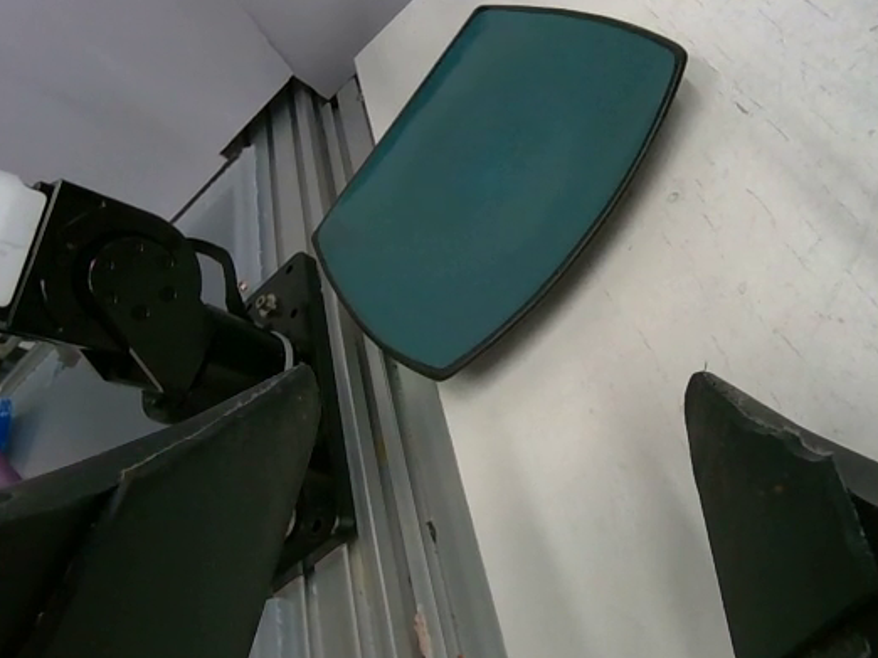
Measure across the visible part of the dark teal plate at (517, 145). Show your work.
True span ≈ 18.5 cm
Edge pixels: (375, 342), (609, 19)
Span in the image = √((609 - 375)² + (342 - 19)²) = 399 px
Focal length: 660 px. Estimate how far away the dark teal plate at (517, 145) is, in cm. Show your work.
Depth = focal length × true span / span in the image = 660 × 18.5 / 399 = 30.6 cm
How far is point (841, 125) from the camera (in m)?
0.233
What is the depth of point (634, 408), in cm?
23.6
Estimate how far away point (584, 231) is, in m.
0.261
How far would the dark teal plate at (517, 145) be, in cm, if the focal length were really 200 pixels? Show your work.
Depth = focal length × true span / span in the image = 200 × 18.5 / 399 = 9.3 cm
